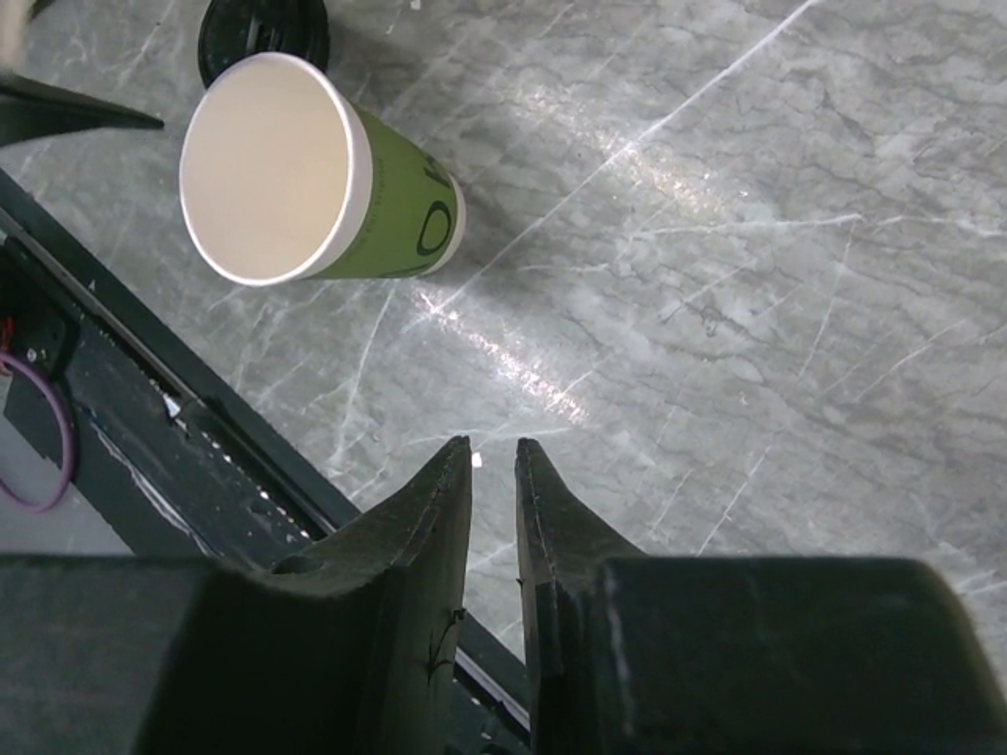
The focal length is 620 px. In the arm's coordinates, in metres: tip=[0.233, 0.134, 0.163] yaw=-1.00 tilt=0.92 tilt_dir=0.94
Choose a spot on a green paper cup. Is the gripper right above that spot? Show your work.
Green paper cup: pixel (299, 187)
Going straight down, the gripper lands at: (648, 403)
Gap right in the image: about -0.141 m
Gap up in the image: about 0.097 m
Image right, in the arm's axes = (cos(yaw), sin(yaw)) = (cos(-1.00), sin(-1.00)) = (0.540, -0.841)
Image up, in the arm's axes = (-sin(yaw), cos(yaw)) = (0.841, 0.540)
Move = gap right * image right + gap up * image up = -0.141 * (0.540, -0.841) + 0.097 * (0.841, 0.540) = (0.005, 0.171) m
Target = tip + move = (0.233, 0.134) + (0.005, 0.171) = (0.238, 0.305) m
Length of the move = sqrt(0.005^2 + 0.171^2) = 0.171 m
Lined up (within 0.02 m)? 0.171 >= 0.02, so no
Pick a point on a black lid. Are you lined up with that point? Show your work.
Black lid: pixel (239, 30)
Going straight down, the gripper lands at: (648, 403)
Gap right in the image: about -0.220 m
Gap up in the image: about 0.200 m
Image right, in the arm's axes = (cos(yaw), sin(yaw)) = (cos(-1.00), sin(-1.00)) = (0.540, -0.841)
Image up, in the arm's axes = (-sin(yaw), cos(yaw)) = (0.841, 0.540)
Move = gap right * image right + gap up * image up = -0.220 * (0.540, -0.841) + 0.200 * (0.841, 0.540) = (0.049, 0.293) m
Target = tip + move = (0.233, 0.134) + (0.049, 0.293) = (0.282, 0.427) m
Length of the move = sqrt(0.049^2 + 0.293^2) = 0.297 m
Lined up (within 0.02 m)? 0.297 >= 0.02, so no
